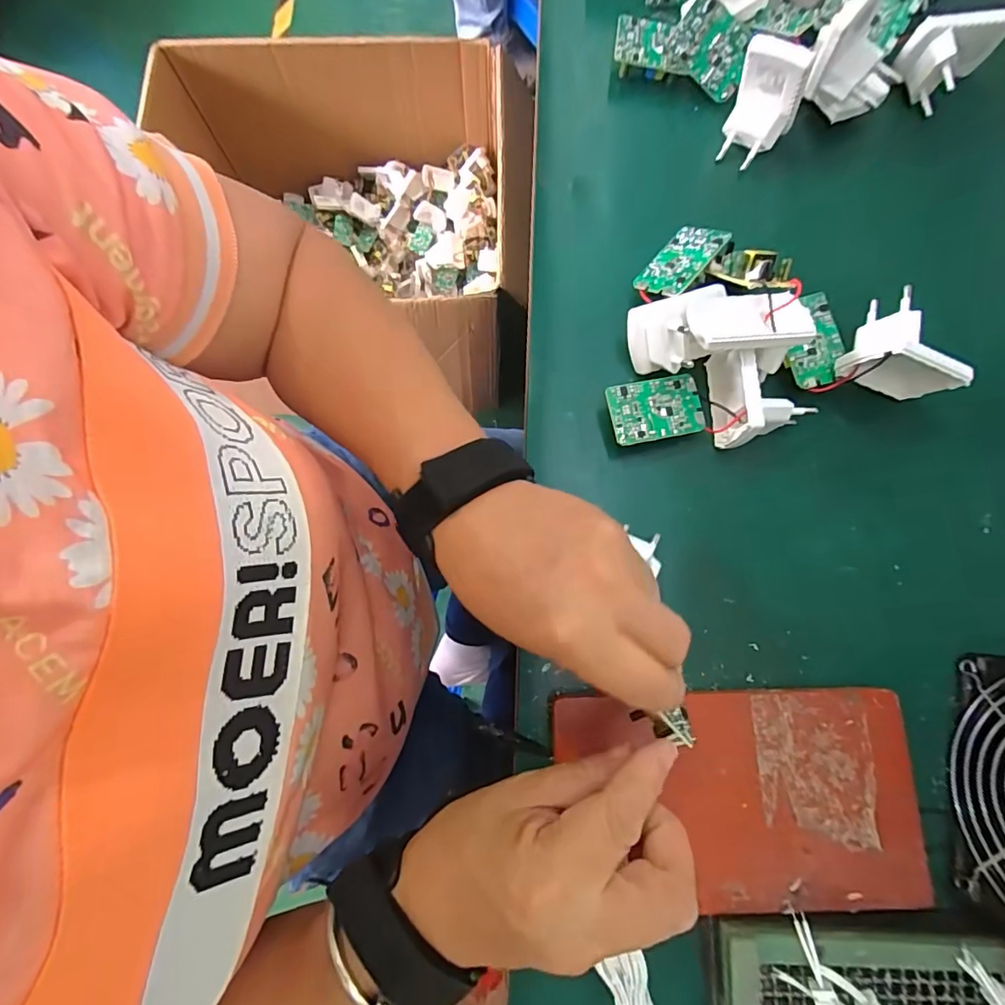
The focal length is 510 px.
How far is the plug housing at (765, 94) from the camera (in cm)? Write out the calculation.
Opposite edges: (785, 39), (743, 170)
Actual size ≈ 8.5 cm
Apparent size = √((785 − 743)² + (170 − 39)²) = 138 px
Distance = focal length × actual size / apparent size = 510 × 8.5 / 138 = 31.4 cm
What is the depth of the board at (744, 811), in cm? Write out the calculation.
Opposite edges: (553, 758), (909, 748)
Actual size ≈ 17.9 cm
Apparent size = √((909 − 553)² + (758 − 748)²) = 356 px
Distance = focal length × actual size / apparent size = 510 × 17.9 / 356 = 25.6 cm
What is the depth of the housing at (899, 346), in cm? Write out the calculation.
Opposite edges: (872, 300), (941, 392)
Actual size ≈ 6.5 cm
Apparent size = √((941 − 872)² + (392 − 300)²) = 115 px
Distance = focal length × actual size / apparent size = 510 × 6.5 / 115 = 28.8 cm
